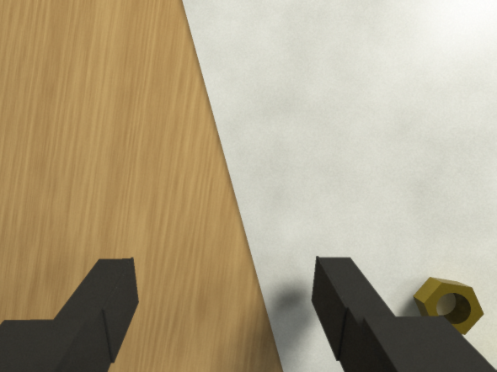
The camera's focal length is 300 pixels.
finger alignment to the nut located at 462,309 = right 9.8 centimetres; down 1.3 centimetres
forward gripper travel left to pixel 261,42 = 5.7 centimetres
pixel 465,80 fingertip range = 13.4 centimetres
